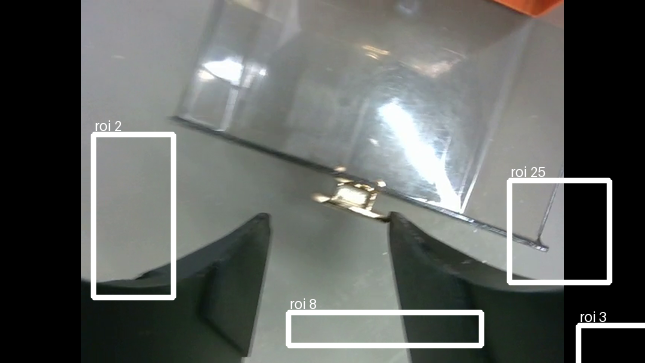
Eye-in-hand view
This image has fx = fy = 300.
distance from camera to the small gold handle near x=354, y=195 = 0.141 metres
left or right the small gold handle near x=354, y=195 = right
